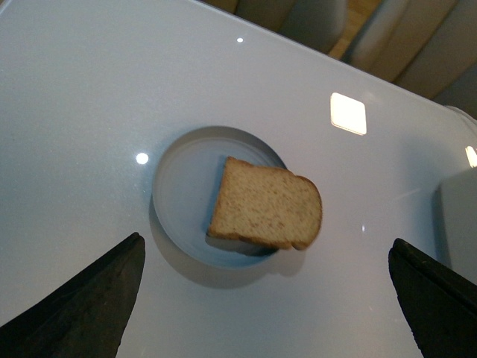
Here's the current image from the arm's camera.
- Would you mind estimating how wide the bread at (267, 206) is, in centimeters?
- I'd estimate 13.8 cm.
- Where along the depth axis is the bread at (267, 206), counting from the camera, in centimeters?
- Looks like 38.8 cm.
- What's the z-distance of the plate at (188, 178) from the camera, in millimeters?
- It's about 399 mm away.
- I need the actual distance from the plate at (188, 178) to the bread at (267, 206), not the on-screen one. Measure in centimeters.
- Around 11.2 cm, point to point.
